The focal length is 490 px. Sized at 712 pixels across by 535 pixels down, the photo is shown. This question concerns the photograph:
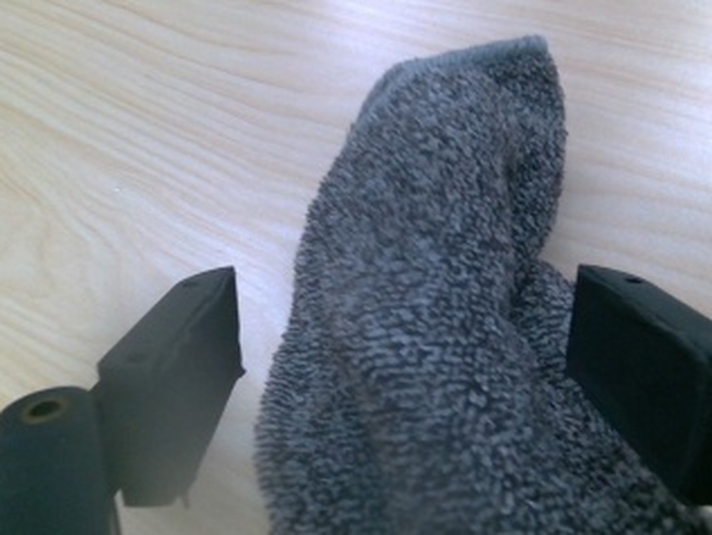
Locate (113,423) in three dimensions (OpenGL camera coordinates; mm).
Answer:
(-33, -21, -67)

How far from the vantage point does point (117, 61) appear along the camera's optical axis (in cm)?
23.6

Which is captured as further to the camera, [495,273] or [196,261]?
[196,261]

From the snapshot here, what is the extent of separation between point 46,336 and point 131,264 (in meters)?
0.036

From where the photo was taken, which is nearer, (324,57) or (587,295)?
(587,295)

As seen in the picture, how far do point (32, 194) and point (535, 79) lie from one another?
194 mm

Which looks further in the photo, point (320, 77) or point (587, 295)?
point (320, 77)

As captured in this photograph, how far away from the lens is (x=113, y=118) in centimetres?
21.6

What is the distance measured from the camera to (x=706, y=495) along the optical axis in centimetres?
6.7

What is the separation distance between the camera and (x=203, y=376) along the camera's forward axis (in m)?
0.083

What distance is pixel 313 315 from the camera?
116 millimetres

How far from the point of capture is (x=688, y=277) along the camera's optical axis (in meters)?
0.147

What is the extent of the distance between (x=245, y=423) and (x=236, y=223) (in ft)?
0.237

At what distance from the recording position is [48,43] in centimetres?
25.1

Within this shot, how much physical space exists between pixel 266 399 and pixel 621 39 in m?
0.202

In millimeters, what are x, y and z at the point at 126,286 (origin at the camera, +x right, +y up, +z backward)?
(-80, -7, -171)

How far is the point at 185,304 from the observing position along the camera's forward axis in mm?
85
